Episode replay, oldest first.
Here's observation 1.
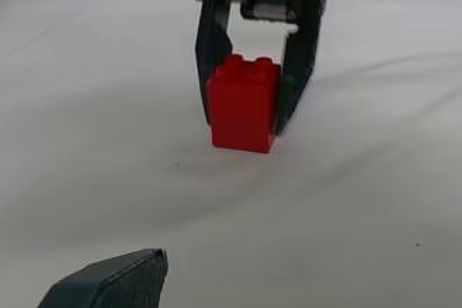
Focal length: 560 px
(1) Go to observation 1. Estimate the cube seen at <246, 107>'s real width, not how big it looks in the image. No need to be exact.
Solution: 0.03 meters
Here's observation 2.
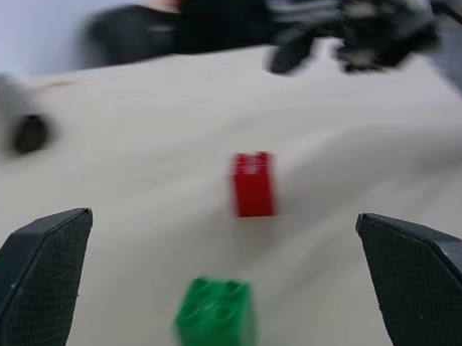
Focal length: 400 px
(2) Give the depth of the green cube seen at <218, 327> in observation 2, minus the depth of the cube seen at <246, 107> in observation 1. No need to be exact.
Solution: -0.10 meters
